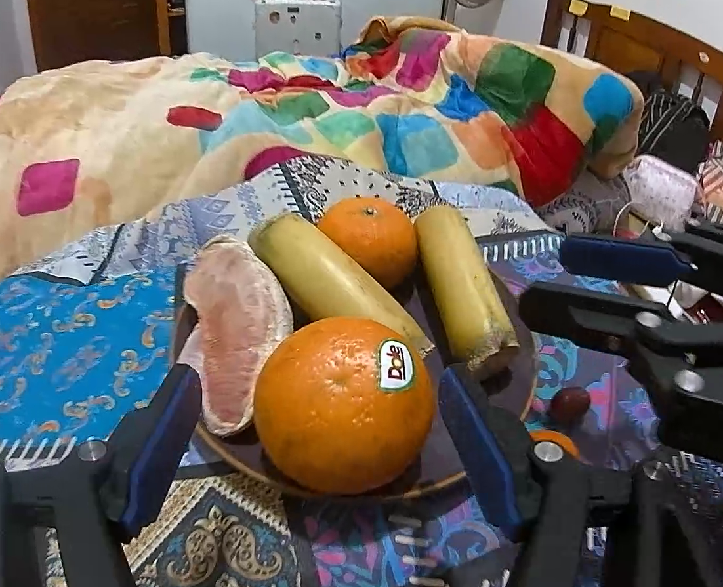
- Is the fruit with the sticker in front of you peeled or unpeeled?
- The fruit with the sticker is unpeeled.
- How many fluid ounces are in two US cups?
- 16 fluid ounces
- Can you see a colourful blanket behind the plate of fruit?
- Yes, there is a colourful blanket behind the plate.
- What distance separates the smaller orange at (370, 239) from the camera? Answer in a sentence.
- The depth is 22.3cm.
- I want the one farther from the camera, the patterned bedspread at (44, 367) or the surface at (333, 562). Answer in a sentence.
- I think the patterned bedspread at (44, 367).
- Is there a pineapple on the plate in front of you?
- No, there is no pineapple on the plate.
